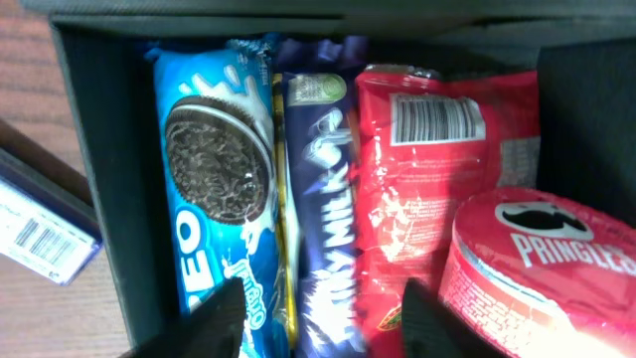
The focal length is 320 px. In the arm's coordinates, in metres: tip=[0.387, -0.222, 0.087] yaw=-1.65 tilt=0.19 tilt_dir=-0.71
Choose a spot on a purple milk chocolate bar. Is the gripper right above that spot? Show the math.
Purple milk chocolate bar: at (323, 200)
Where the gripper would land: (307, 231)
Offset right in the image: about 0.007 m
Offset up in the image: about 0.014 m
Image right, in the arm's axes = (cos(yaw), sin(yaw)) = (cos(-1.65), sin(-1.65)) = (-0.079, -0.997)
Image up, in the arm's axes = (-sin(yaw), cos(yaw)) = (0.997, -0.079)
Move = offset right * image right + offset up * image up = 0.007 * (-0.079, -0.997) + 0.014 * (0.997, -0.079) = (0.013, -0.008) m
New position = tip + move = (0.387, -0.222) + (0.013, -0.008) = (0.400, -0.230) m
Length of the move = sqrt(0.013^2 + (-0.008)^2) = 0.015 m
Lined up (within 0.02 m)? 0.015 < 0.02, so yes
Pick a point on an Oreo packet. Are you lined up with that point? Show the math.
Oreo packet: at (214, 169)
Where the gripper would land: (307, 231)
Offset right in the image: about -0.033 m
Offset up in the image: about 0.029 m
Image right, in the arm's axes = (cos(yaw), sin(yaw)) = (cos(-1.65), sin(-1.65)) = (-0.079, -0.997)
Image up, in the arm's axes = (-sin(yaw), cos(yaw)) = (0.997, -0.079)
Move = offset right * image right + offset up * image up = -0.033 * (-0.079, -0.997) + 0.029 * (0.997, -0.079) = (0.032, 0.031) m
New position = tip + move = (0.387, -0.222) + (0.032, 0.031) = (0.419, -0.191) m
Length of the move = sqrt(0.032^2 + 0.031^2) = 0.045 m
Lined up (within 0.02 m)? 0.045 >= 0.02, so no
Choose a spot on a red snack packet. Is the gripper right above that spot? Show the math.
Red snack packet: at (417, 189)
Where the gripper would land: (307, 231)
Offset right in the image: about 0.048 m
Offset up in the image: about 0.016 m
Image right, in the arm's axes = (cos(yaw), sin(yaw)) = (cos(-1.65), sin(-1.65)) = (-0.079, -0.997)
Image up, in the arm's axes = (-sin(yaw), cos(yaw)) = (0.997, -0.079)
Move = offset right * image right + offset up * image up = 0.048 * (-0.079, -0.997) + 0.016 * (0.997, -0.079) = (0.012, -0.049) m
New position = tip + move = (0.387, -0.222) + (0.012, -0.049) = (0.399, -0.271) m
Length of the move = sqrt(0.012^2 + (-0.049)^2) = 0.050 m
Lined up (within 0.02 m)? 0.050 >= 0.02, so no
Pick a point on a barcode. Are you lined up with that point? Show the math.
Barcode: at (39, 228)
Where the gripper would land: (307, 231)
Offset right in the image: about -0.129 m
Offset up in the image: about -0.009 m
Image right, in the arm's axes = (cos(yaw), sin(yaw)) = (cos(-1.65), sin(-1.65)) = (-0.079, -0.997)
Image up, in the arm's axes = (-sin(yaw), cos(yaw)) = (0.997, -0.079)
Move = offset right * image right + offset up * image up = -0.129 * (-0.079, -0.997) + (-0.009) * (0.997, -0.079) = (0.001, 0.129) m
New position = tip + move = (0.387, -0.222) + (0.001, 0.129) = (0.388, -0.093) m
Length of the move = sqrt(0.001^2 + 0.129^2) = 0.129 m
Lined up (within 0.02 m)? 0.129 >= 0.02, so no
